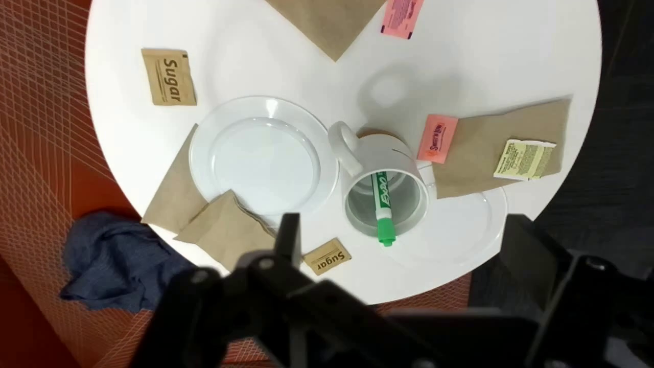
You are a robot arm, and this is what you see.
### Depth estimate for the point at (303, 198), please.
49.6 cm

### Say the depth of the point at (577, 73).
43.0 cm

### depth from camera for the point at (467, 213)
52.3 cm

